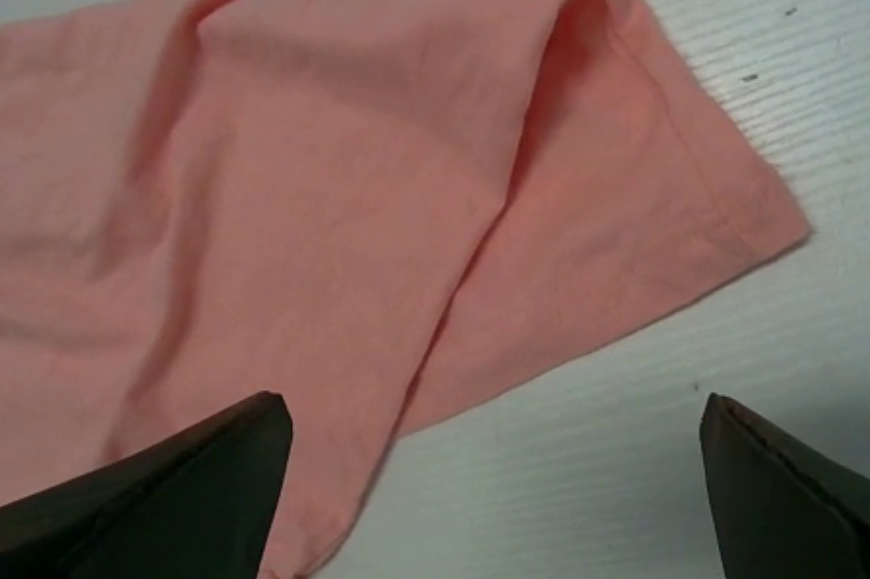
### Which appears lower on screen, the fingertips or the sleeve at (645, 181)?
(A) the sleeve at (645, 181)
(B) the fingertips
(B)

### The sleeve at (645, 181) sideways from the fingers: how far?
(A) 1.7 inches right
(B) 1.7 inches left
(A)

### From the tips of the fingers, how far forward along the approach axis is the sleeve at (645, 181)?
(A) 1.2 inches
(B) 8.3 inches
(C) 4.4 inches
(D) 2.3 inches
(C)

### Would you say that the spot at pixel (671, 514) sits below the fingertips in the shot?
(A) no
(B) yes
(B)

